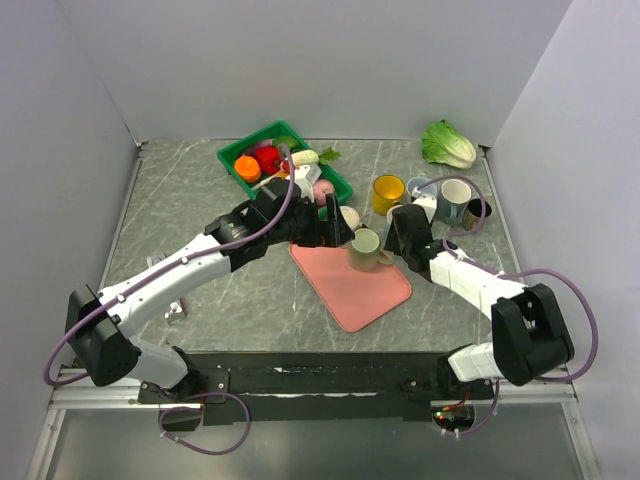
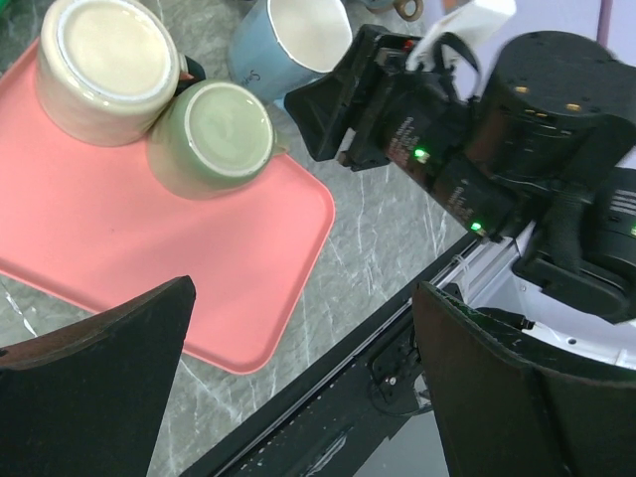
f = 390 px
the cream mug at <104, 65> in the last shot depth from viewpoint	0.248 m
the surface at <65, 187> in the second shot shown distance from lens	0.306 m
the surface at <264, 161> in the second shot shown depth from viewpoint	0.311 m
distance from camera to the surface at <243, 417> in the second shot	0.391 m
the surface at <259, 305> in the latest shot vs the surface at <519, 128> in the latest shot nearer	The surface at <519, 128> in the latest shot
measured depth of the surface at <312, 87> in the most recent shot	0.305 m
